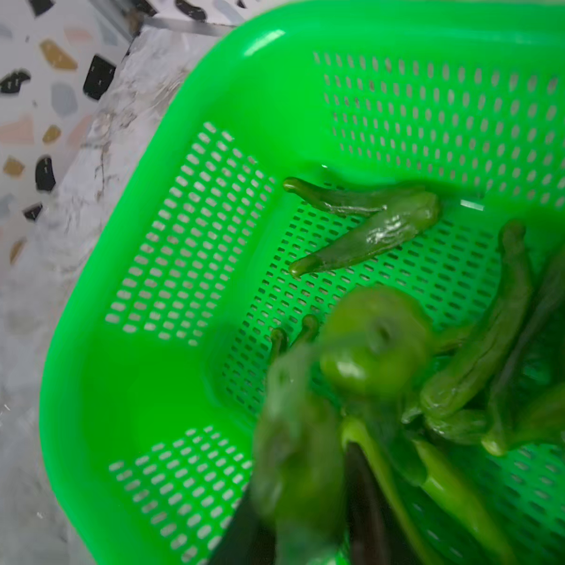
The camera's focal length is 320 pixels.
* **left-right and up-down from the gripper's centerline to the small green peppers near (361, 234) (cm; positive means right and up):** [+3, +2]
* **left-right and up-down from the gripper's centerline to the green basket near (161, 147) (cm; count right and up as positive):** [-9, +7]
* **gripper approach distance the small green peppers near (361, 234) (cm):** 14
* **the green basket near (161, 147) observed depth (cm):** 18
